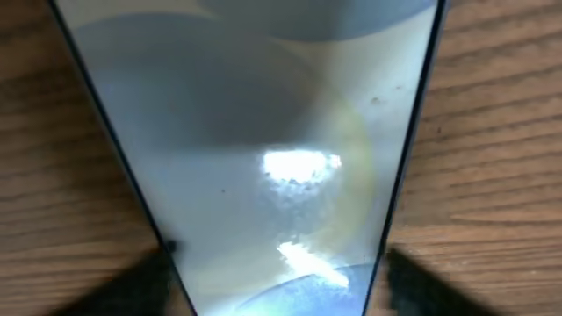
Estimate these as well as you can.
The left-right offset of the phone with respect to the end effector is 4 millimetres to the left.
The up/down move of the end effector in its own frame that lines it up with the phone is 57 millimetres up.
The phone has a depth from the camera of 62 millimetres.
